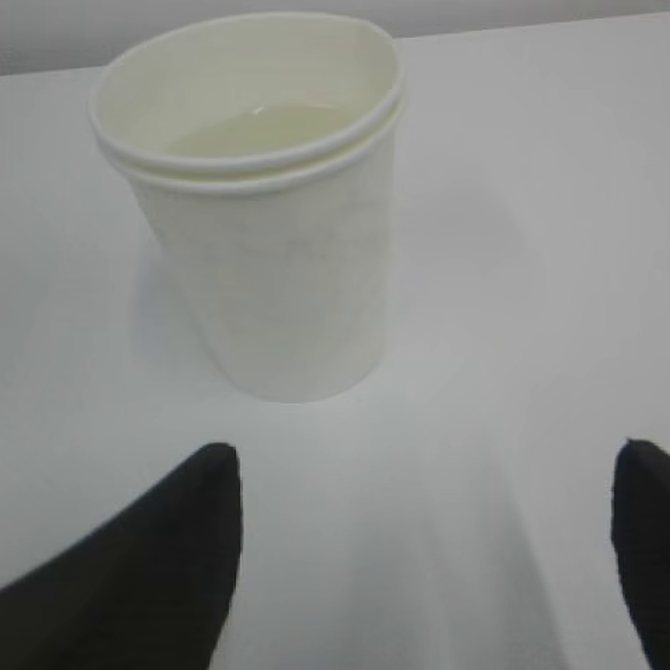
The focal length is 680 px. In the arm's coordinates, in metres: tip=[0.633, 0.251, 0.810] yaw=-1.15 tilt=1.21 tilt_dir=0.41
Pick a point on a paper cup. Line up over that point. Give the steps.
Paper cup: at (267, 215)
Spot straight below the gripper: (420, 620)
Gap right in the image ≈ -0.033 m
Gap up in the image ≈ 0.050 m
Image right, in the arm's axes = (cos(yaw), sin(yaw)) = (cos(-1.15), sin(-1.15)) = (0.408, -0.913)
Image up, in the arm's axes = (-sin(yaw), cos(yaw)) = (0.913, 0.408)
Move = gap right · image right + gap up · image up = -0.033 · (0.408, -0.913) + 0.050 · (0.913, 0.408) = (0.032, 0.051) m
New position = tip + move = (0.633, 0.251) + (0.032, 0.051) = (0.665, 0.302) m
Distance to move = √(0.032² + 0.051²) = 0.060 m
Lined up before moving (within 0.02 m)? 0.060 ≥ 0.02, so no
